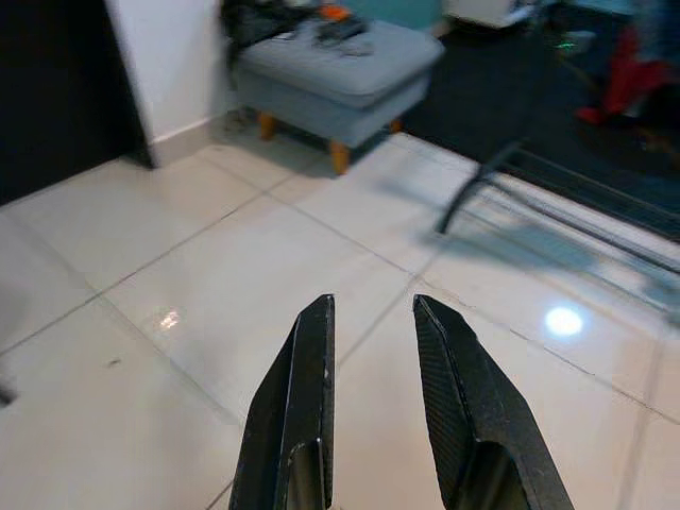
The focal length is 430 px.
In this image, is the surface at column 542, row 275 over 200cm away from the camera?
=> no
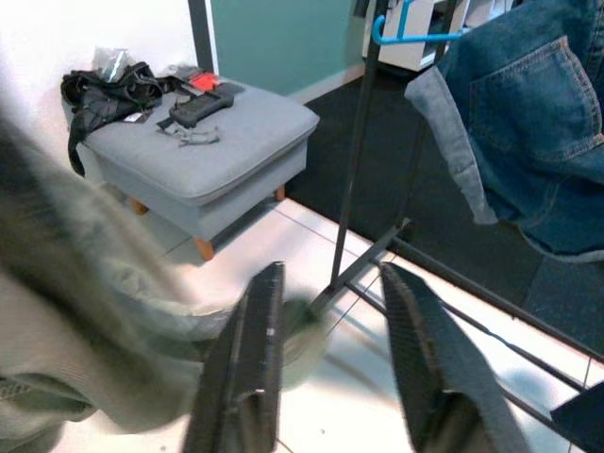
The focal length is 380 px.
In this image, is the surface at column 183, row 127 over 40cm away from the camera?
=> yes
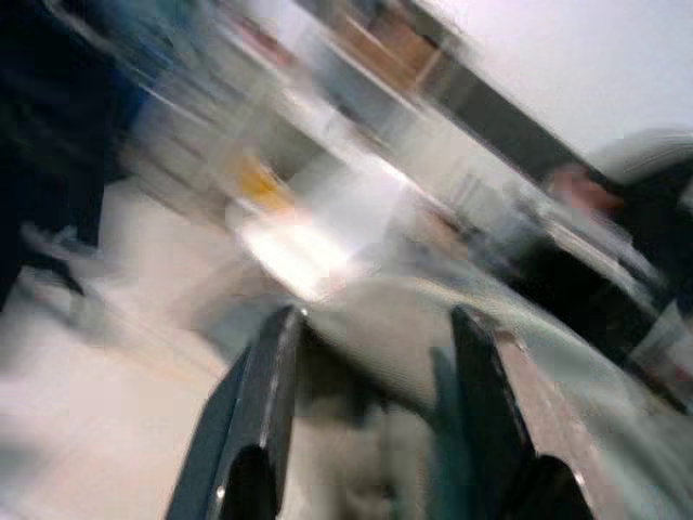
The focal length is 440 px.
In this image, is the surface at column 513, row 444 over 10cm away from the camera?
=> no
